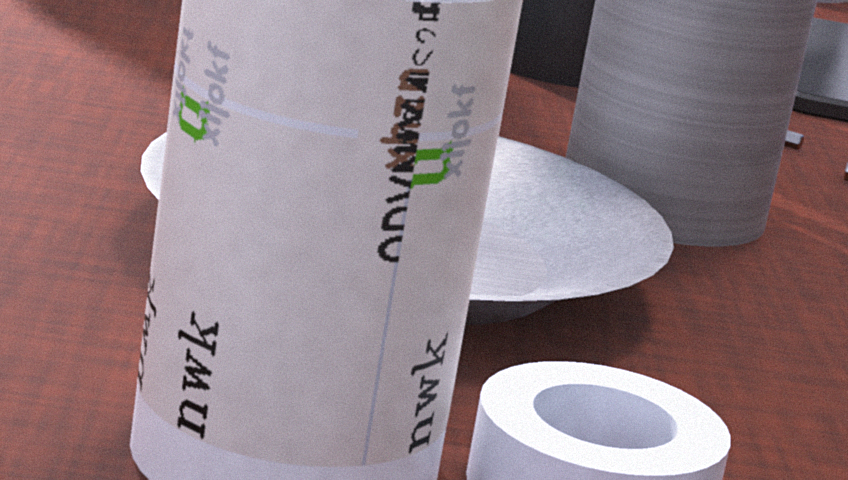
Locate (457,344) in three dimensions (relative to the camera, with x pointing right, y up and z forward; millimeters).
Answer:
(7, -22, 417)

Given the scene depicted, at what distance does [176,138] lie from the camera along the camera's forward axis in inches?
15.65

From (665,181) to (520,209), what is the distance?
0.154 ft

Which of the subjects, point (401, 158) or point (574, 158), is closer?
point (401, 158)

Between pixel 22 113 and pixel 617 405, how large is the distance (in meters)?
0.256

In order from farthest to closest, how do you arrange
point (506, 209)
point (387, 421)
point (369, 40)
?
point (506, 209) > point (387, 421) > point (369, 40)

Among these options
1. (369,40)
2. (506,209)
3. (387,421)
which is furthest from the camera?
(506,209)

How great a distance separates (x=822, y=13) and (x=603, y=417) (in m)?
0.550

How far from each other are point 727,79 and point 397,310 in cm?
22.9

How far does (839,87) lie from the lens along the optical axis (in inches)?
31.27

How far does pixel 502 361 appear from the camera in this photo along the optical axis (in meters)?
0.505

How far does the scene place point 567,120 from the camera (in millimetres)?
719

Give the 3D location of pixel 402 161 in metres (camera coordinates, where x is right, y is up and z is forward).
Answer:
(-0.004, 0.015, 0.382)

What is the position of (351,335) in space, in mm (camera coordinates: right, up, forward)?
(-14, -19, 392)

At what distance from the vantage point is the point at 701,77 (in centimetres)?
59.3

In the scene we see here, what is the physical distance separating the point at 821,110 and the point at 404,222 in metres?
0.422

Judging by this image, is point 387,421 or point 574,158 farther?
point 574,158

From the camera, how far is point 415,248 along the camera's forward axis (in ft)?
1.284

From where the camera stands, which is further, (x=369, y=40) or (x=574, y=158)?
(x=574, y=158)

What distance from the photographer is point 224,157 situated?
38.5 centimetres

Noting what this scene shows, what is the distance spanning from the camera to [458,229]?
399mm

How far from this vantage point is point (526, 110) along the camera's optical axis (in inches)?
28.46

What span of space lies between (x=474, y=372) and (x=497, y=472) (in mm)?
73
